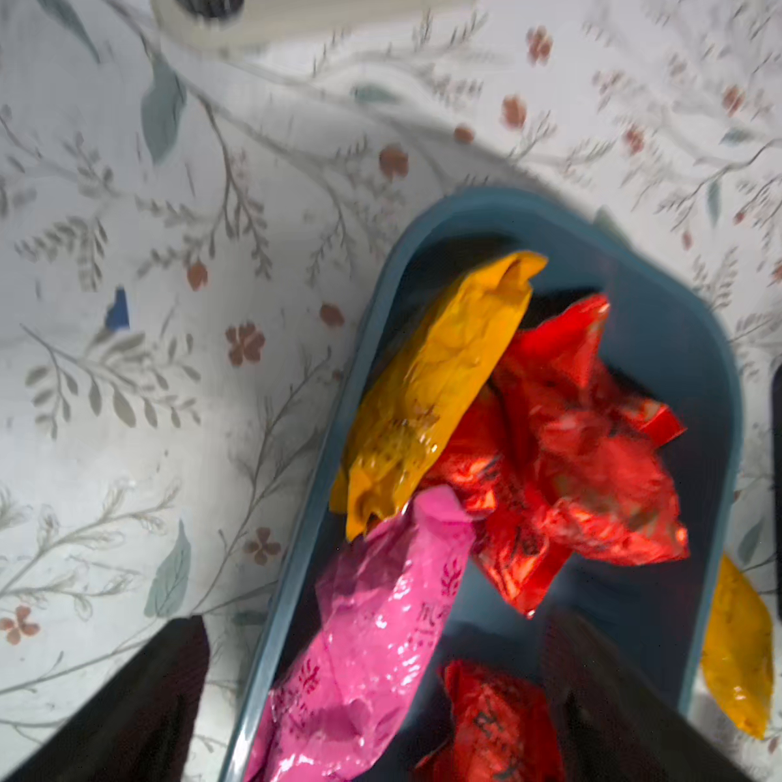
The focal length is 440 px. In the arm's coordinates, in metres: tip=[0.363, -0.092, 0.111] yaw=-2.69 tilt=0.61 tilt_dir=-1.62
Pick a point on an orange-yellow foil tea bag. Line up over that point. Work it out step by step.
Orange-yellow foil tea bag: at (414, 405)
Going straight down, the gripper lands at: (295, 529)
Offset right in the picture ≈ 0.029 m
Offset up in the picture ≈ 0.048 m
Picture right, in the arm's axes = (cos(yaw), sin(yaw)) = (cos(-2.69), sin(-2.69)) = (-0.900, -0.436)
Picture up, in the arm's axes = (-sin(yaw), cos(yaw)) = (0.436, -0.900)
Move = offset right * picture right + offset up * picture up = 0.029 * (-0.900, -0.436) + 0.048 * (0.436, -0.900) = (-0.005, -0.056) m
Target = tip + move = (0.363, -0.092) + (-0.005, -0.056) = (0.358, -0.148) m
Distance to move = sqrt((-0.005)^2 + (-0.056)^2) = 0.056 m
Lined up before moving (within 0.02 m)? 0.056 >= 0.02, so no
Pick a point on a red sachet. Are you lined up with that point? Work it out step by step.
Red sachet: at (501, 747)
Going straight down, the gripper lands at: (295, 529)
Offset right in the picture ≈ 0.078 m
Offset up in the picture ≈ -0.080 m
Picture right, in the arm's axes = (cos(yaw), sin(yaw)) = (cos(-2.69), sin(-2.69)) = (-0.900, -0.436)
Picture up, in the arm's axes = (-sin(yaw), cos(yaw)) = (0.436, -0.900)
Move = offset right * picture right + offset up * picture up = 0.078 * (-0.900, -0.436) + (-0.080) * (0.436, -0.900) = (-0.105, 0.038) m
Target = tip + move = (0.363, -0.092) + (-0.105, 0.038) = (0.258, -0.054) m
Distance to move = sqrt((-0.105)^2 + 0.038^2) = 0.112 m
Lined up (within 0.02 m)? 0.112 >= 0.02, so no
